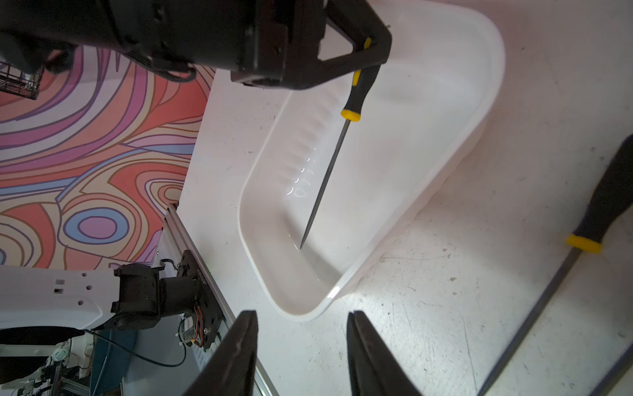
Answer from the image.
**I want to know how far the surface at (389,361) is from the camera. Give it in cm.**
About 6.5 cm

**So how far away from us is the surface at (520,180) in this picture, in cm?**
About 15.2 cm

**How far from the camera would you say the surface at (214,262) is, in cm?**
About 42.6 cm

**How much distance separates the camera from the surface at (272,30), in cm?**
About 10.1 cm

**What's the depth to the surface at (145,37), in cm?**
About 9.8 cm

